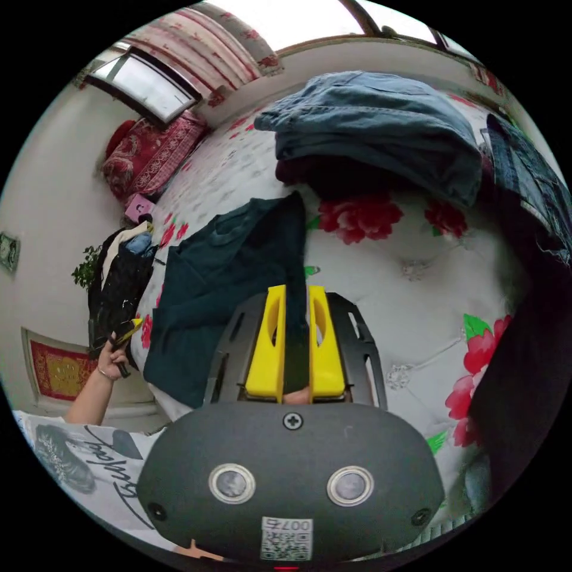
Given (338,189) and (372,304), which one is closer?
(372,304)

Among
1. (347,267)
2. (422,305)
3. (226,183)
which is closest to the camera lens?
(422,305)

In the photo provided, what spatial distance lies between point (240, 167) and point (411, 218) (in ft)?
1.834

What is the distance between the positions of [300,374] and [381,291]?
0.154 m

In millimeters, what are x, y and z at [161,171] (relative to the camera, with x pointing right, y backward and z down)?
(-1022, -914, -978)

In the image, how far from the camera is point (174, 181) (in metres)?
0.969

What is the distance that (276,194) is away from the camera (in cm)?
34.3

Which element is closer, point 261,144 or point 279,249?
point 279,249

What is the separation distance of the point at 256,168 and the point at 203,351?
515 millimetres

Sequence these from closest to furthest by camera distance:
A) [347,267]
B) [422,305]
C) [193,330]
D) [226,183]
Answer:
[422,305] < [347,267] < [193,330] < [226,183]

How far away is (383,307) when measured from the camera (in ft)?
0.643

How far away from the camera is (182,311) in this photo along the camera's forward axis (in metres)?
0.341

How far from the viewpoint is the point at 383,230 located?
221 mm

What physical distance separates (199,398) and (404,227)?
47.5 cm

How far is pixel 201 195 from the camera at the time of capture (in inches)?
21.76

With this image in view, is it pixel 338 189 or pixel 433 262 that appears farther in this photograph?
pixel 338 189

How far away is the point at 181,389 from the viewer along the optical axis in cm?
29.7

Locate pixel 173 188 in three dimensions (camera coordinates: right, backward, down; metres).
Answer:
(-0.793, -0.876, -0.719)

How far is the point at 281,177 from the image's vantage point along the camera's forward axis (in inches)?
12.18

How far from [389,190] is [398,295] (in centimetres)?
18.8

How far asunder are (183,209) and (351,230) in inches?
28.41

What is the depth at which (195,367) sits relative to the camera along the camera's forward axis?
290mm

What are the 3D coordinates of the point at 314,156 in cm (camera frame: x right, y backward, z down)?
(4.3, -21.3, -21.4)
